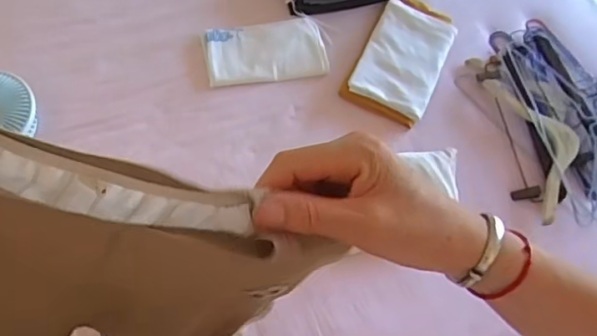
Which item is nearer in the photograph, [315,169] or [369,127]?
[315,169]

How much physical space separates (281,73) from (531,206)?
529 mm

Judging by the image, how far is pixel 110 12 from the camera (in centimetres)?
111.9

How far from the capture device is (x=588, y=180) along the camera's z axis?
106.0 centimetres

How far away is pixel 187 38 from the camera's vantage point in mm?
1100

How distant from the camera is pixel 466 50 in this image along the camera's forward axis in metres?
1.175

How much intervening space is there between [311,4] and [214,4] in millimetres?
214

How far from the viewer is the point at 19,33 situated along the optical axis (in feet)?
3.514

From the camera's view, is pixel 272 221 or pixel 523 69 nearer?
pixel 272 221

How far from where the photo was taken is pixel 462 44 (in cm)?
118.7

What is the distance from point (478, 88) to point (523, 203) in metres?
0.246

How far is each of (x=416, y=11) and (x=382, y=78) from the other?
17.1 centimetres

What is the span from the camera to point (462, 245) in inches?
11.59

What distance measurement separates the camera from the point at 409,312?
927 millimetres

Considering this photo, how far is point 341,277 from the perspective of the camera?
2.978 ft

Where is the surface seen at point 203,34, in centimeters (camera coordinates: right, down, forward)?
(-20.7, -28.8, 110.5)

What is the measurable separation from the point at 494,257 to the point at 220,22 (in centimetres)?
93.8

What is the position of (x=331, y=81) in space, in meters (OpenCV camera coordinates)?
(0.063, -0.177, 1.086)

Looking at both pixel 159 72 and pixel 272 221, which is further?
pixel 159 72

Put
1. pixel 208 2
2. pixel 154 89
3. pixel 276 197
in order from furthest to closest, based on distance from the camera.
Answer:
pixel 208 2, pixel 154 89, pixel 276 197

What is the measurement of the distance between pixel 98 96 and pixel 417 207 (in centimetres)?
88.7

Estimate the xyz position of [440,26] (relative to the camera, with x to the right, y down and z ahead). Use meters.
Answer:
(0.286, -0.292, 1.124)

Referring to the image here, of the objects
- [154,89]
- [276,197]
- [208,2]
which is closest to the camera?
[276,197]
